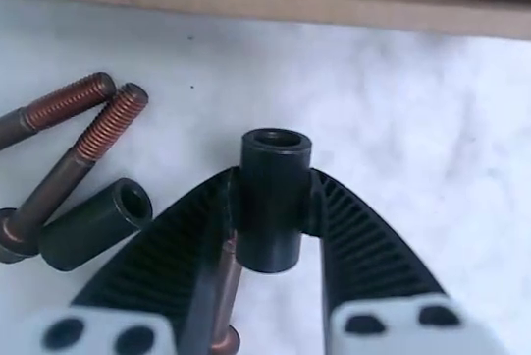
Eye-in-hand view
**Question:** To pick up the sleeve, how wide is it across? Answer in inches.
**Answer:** Roughly 0.7 inches

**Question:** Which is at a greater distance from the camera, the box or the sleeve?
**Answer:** The sleeve

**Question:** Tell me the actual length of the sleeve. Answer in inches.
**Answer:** Roughly 1.6 inches

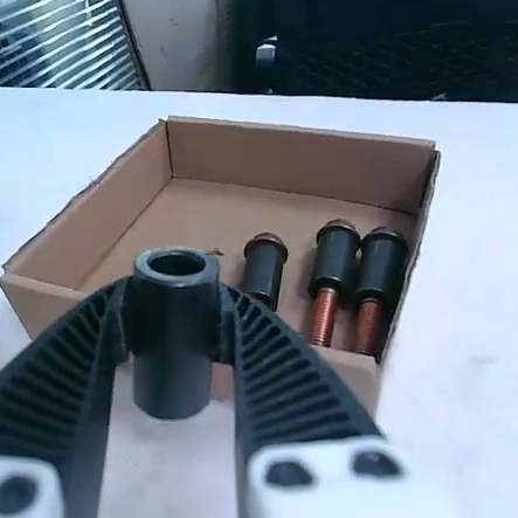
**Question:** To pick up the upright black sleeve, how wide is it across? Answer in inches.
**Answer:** Roughly 0.8 inches

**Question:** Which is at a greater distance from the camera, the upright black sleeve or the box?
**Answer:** The box

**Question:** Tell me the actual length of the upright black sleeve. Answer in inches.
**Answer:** Roughly 1.6 inches

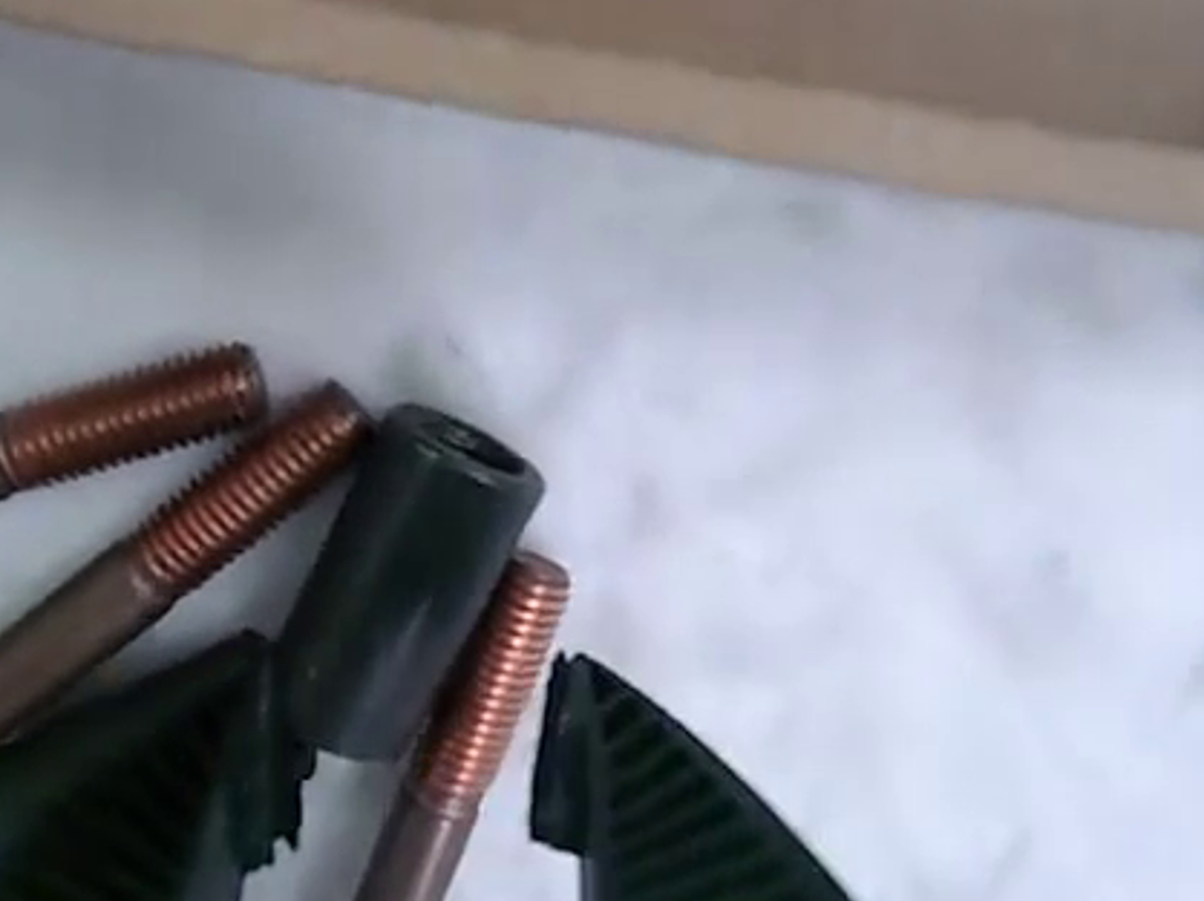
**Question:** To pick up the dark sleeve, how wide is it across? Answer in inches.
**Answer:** Roughly 0.7 inches

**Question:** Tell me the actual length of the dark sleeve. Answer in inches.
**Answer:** Roughly 1.5 inches

